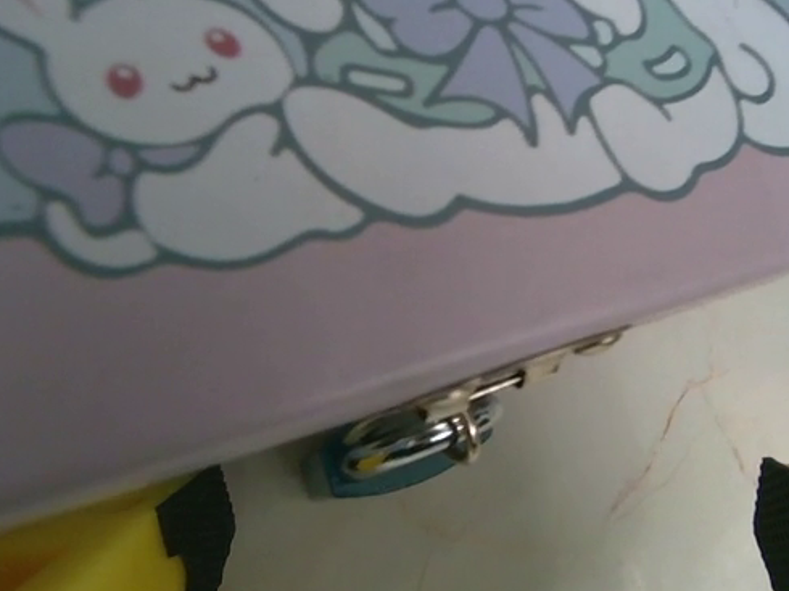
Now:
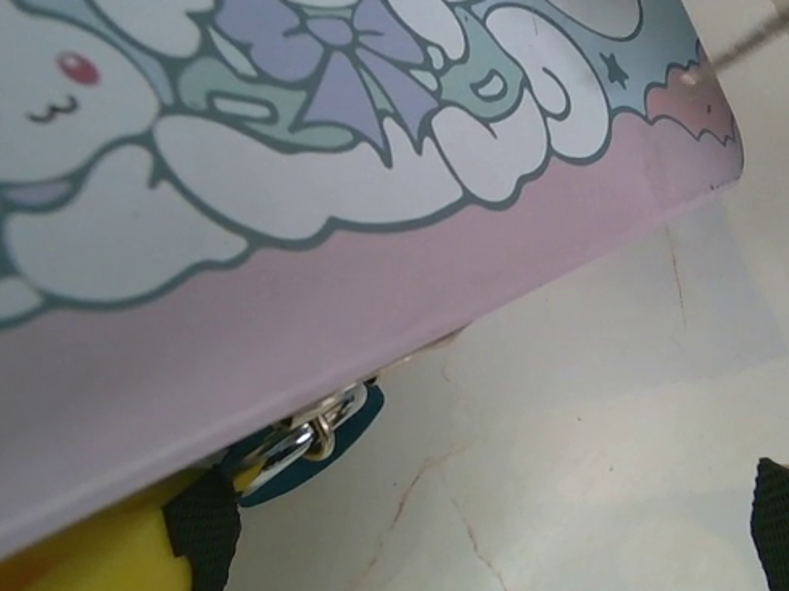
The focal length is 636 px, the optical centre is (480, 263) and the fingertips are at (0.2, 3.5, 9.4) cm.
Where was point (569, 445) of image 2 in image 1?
out of view
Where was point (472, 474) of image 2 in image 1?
[733, 398]
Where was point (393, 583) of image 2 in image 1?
[667, 488]
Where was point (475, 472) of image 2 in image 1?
[736, 397]
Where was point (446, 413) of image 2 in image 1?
[704, 340]
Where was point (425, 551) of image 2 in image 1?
[694, 464]
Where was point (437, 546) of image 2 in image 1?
[705, 461]
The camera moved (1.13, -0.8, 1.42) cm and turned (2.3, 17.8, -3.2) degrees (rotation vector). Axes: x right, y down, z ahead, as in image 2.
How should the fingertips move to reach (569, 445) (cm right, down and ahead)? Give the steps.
In image 1: out of view, so can't triangulate
Estimated depth ≈ 16.6 cm
Right of the camera = (x - centre x) * depth / focal length = (569 - 480) * 16.6 / 636 = 2.3 cm
Down from the camera = (y - centre y) * depth / focal length = (445 - 263) * 16.6 / 636 = 4.8 cm
From the fingertips = (right, down, depth) - fingertips = (2.3, 4.8, 16.6) - (0.2, 3.5, 9.4) = (2.1, 1.3, 7.2) cm
Would closing now pinch that exact spot? no
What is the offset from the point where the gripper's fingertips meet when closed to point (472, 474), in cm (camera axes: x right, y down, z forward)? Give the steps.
In image 1: (733, 398)
Lens distortion: small
With the camera's turn undone = (733, 398) rotated by (-2.3, -17.8, 3.2) degrees = (517, 423)
Shift in y = 423 - 474 = -51 px
Pixels from centre = 423 - 263 = 160 px
Depth = (focal length * move down - pixels from centre * move ahead) / shift = (636 * (-0.8) - 160 * 1.42) / (-51) = (-508.8 - 227.2) / (-51) = -736 / (-51) = 14.4 cm
Right of the camera = (x - centre x) * depth / focal length = (472 - 480) * 14.4 / 636 = -0.2 cm
Down from the camera = (y - centre y) * depth / focal length = (474 - 263) * 14.4 / 636 = 4.8 cm
From the fingertips = (right, down, depth) - fingertips = (-0.2, 4.8, 14.4) - (0.2, 3.5, 9.4) = (-0.4, 1.3, 5.0) cm
Would closing now pinch that exact spot? no
